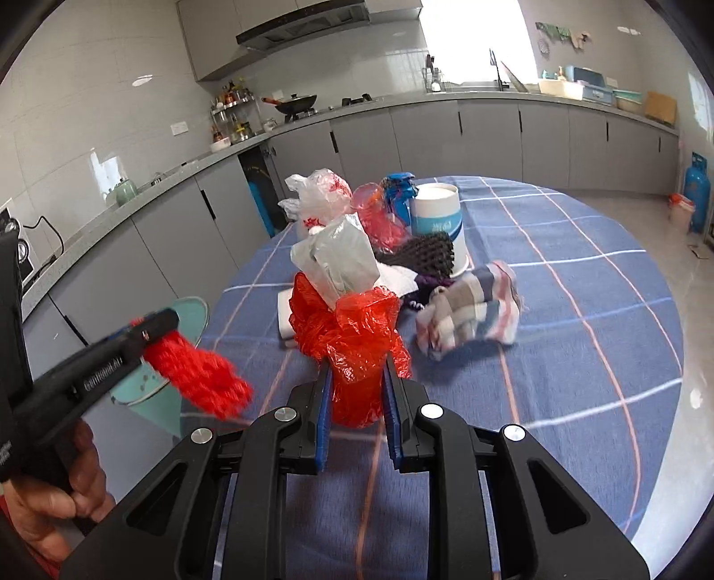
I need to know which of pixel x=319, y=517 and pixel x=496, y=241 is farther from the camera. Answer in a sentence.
I'd go with pixel x=496, y=241.
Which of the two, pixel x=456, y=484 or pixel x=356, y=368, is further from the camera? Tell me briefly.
Pixel x=356, y=368.
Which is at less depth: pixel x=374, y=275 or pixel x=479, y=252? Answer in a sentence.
The nearer one is pixel x=374, y=275.
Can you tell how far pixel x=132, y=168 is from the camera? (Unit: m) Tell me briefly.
1.070 m from the camera.
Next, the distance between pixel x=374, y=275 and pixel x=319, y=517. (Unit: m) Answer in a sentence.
The distance is about 0.144 m.
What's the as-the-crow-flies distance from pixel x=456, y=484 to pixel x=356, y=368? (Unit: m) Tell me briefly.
roughly 0.064 m
